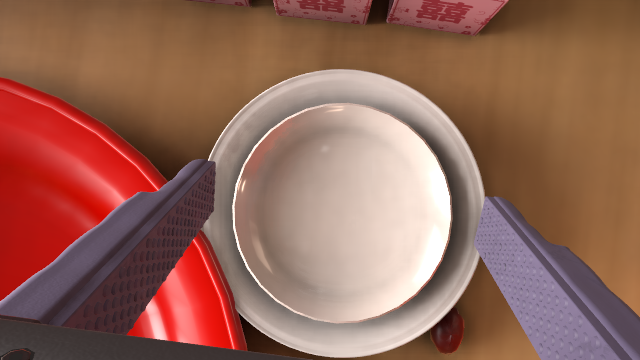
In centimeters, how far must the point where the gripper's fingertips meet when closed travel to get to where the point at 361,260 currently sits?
5.0

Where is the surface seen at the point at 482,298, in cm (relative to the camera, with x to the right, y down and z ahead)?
(9.7, 7.1, 27.6)

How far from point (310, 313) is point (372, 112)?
0.107 m

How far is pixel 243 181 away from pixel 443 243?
0.106 meters

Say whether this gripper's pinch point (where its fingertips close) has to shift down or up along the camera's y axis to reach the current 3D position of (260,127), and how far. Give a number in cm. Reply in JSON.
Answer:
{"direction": "up", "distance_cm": 3.8}

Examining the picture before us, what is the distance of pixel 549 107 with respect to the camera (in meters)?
0.280

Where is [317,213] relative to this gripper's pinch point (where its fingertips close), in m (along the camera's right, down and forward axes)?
(-0.013, 0.007, 0.038)

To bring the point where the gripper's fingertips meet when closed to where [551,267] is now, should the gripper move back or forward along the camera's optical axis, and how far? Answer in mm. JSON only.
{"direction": "back", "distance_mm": 64}

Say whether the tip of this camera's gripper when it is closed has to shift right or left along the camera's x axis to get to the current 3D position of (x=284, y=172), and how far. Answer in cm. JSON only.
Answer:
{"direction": "left", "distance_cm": 3.1}

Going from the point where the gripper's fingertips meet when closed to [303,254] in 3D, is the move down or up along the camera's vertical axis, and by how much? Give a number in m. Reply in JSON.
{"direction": "down", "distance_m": 0.029}

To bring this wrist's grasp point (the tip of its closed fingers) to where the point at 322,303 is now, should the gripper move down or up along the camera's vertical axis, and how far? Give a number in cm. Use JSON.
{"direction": "down", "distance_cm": 5.3}

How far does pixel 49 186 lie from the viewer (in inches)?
10.65

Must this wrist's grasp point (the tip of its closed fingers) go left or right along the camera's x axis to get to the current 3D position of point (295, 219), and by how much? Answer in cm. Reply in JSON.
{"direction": "left", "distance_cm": 2.5}

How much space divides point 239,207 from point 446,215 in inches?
4.15

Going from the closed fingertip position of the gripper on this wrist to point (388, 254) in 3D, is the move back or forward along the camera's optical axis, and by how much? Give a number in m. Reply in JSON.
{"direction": "forward", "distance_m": 0.037}

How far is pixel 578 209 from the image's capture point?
27.8cm

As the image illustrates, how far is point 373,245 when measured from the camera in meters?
0.245

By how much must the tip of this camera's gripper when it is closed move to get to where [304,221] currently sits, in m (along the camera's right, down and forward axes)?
(-0.020, 0.012, 0.038)

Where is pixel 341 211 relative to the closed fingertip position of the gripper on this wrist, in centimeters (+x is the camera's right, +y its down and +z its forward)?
(-0.1, 0.6, 3.8)

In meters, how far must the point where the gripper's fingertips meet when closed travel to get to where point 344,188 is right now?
0.039
